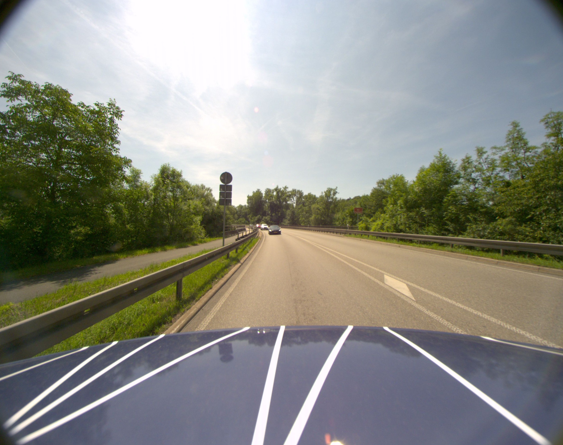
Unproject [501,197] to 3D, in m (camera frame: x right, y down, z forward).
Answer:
(10.58, -1.19, 9.58)

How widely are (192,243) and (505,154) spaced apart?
20717 mm

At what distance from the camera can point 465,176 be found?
1373cm

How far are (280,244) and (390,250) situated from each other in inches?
312

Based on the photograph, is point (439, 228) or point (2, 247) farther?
point (439, 228)

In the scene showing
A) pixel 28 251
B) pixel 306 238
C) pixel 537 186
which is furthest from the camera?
pixel 306 238

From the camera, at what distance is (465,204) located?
1289 cm

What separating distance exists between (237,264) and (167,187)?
27.8 feet

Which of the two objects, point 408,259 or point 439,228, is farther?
point 439,228

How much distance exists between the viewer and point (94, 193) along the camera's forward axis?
25.5 ft

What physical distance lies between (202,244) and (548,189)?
58.8 ft

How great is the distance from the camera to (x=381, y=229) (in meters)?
20.1

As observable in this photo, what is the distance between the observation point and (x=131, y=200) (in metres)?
10.3

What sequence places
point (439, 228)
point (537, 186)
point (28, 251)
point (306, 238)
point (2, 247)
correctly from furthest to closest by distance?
point (306, 238) → point (439, 228) → point (537, 186) → point (28, 251) → point (2, 247)

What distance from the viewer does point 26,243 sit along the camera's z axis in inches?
296

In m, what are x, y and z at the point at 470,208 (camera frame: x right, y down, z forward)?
(11.65, -0.88, 12.24)

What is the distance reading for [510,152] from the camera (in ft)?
41.3

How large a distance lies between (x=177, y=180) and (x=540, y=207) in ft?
63.1

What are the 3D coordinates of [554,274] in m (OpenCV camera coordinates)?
(7.39, 1.40, 5.32)

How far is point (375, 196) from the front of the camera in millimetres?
39358

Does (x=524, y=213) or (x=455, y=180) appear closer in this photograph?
(x=524, y=213)

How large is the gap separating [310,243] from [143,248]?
457 inches

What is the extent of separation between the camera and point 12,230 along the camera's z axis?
26.8 feet
